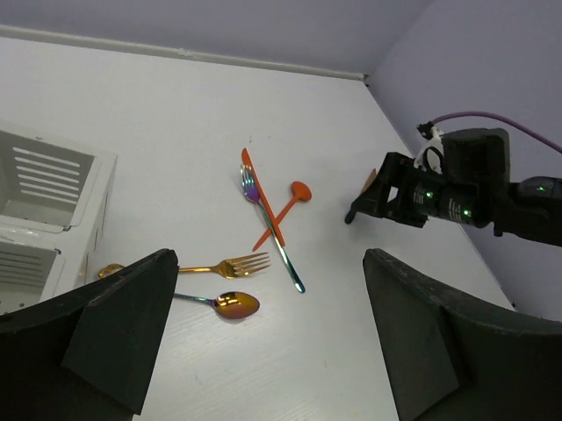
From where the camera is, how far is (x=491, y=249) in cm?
79.9

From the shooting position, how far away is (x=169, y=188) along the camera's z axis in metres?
0.47

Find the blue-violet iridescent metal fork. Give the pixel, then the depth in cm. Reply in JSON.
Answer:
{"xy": [274, 235], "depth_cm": 50.8}

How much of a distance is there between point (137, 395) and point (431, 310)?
0.09 meters

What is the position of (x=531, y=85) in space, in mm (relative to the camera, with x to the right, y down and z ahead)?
(505, -265, 691)

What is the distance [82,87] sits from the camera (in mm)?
484

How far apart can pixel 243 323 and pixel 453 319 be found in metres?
0.38

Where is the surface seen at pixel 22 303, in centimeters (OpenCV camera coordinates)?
(-23.7, 7.9, 30.8)

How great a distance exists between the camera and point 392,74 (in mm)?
927

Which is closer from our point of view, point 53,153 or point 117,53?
point 53,153

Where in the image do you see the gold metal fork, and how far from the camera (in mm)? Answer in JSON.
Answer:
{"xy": [224, 266], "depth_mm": 444}

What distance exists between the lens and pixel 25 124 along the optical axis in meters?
0.41

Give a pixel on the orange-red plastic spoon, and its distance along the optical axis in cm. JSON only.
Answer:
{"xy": [285, 206], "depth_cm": 54.8}

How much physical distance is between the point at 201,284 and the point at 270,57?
0.56 meters

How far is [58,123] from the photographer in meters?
0.44

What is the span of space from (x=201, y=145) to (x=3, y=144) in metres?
0.28

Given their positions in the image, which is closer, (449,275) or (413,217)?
(413,217)

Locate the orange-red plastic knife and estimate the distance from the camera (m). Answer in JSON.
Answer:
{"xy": [263, 200], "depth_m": 0.530}

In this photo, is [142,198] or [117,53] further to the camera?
[117,53]

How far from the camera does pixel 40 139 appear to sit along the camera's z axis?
279 millimetres

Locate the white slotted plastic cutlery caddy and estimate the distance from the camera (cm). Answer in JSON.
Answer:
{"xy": [53, 189], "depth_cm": 32.9}

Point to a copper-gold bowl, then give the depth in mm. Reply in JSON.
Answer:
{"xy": [226, 304], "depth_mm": 408}

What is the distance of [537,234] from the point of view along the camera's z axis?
36.6 cm
